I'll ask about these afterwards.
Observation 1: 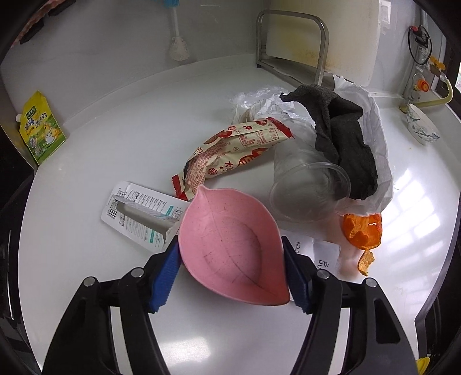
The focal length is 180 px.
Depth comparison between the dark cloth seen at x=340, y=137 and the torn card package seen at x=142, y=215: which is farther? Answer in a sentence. The torn card package is farther.
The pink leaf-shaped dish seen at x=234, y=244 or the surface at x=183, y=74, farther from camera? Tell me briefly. The surface at x=183, y=74, I'd say.
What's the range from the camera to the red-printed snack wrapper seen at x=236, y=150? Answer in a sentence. Its depth is about 15.0 centimeters.
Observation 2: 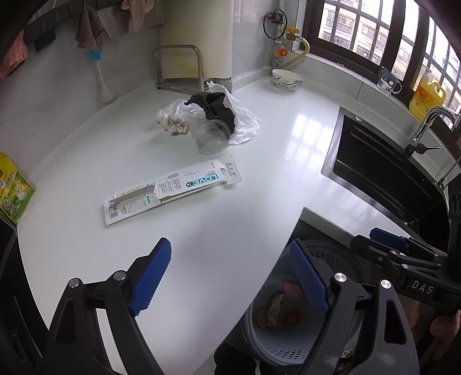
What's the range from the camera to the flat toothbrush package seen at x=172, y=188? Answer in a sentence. It's roughly 25.1 centimeters from the lens.
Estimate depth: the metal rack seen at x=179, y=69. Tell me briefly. Roughly 41.9 centimeters from the viewpoint.
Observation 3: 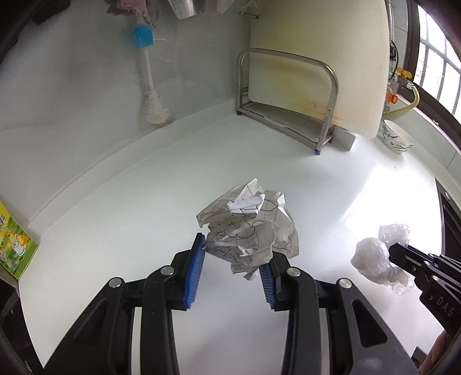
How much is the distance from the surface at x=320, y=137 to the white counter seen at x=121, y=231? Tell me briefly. Somewhere around 34.7 centimeters.
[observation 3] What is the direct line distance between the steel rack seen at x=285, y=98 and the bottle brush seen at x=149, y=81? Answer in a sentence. My estimate is 24.4 centimeters.
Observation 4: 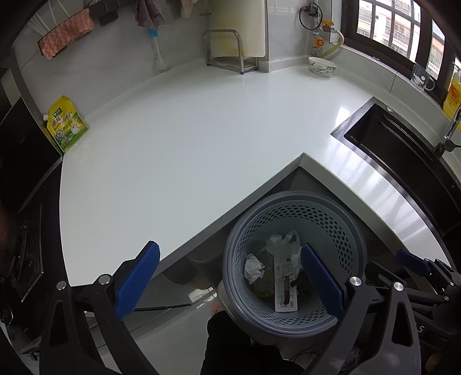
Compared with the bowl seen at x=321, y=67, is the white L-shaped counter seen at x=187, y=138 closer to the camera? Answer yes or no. yes
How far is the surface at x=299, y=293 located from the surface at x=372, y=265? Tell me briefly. About 29.5 centimeters, straight-line.
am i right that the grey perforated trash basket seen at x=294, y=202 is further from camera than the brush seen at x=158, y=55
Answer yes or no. no
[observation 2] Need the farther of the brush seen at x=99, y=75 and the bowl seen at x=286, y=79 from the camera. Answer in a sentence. The bowl is further.
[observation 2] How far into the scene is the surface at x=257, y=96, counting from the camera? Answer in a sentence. I'd estimate 48.0 centimeters.
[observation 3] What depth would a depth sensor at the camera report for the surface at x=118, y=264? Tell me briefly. Approximately 17.3 centimeters.
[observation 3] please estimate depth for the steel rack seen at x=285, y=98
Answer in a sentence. It's roughly 28.6 centimeters from the lens.
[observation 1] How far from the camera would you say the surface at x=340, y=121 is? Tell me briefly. 11.2 centimeters from the camera.
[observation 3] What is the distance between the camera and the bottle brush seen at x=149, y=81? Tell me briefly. Roughly 22.0 centimeters from the viewpoint.
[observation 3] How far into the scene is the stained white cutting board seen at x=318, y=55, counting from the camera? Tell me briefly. Roughly 18.8 centimeters from the viewpoint.
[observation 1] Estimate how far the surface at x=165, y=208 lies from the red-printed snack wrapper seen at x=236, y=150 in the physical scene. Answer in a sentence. That's roughly 8.9 centimeters.
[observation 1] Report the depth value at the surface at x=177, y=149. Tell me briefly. 21.1 centimeters from the camera.
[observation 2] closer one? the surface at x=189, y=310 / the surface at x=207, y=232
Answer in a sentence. The surface at x=189, y=310 is closer to the camera.
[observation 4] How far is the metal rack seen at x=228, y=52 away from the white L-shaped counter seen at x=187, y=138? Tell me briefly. approx 42.1 centimeters
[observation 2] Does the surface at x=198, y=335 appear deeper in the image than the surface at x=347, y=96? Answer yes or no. no
